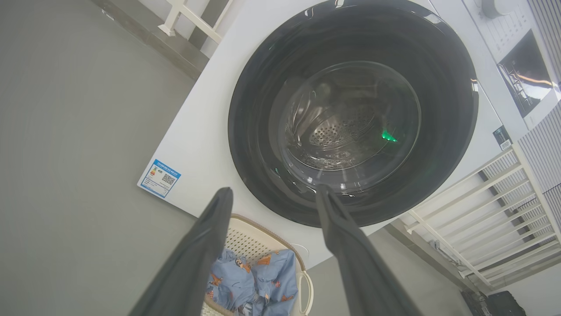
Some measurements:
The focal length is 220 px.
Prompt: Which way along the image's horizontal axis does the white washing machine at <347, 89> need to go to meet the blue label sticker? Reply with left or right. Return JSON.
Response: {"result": "left"}

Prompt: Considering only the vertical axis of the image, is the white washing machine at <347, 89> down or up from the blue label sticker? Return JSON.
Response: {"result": "up"}

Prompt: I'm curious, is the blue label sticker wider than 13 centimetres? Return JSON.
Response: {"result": false}

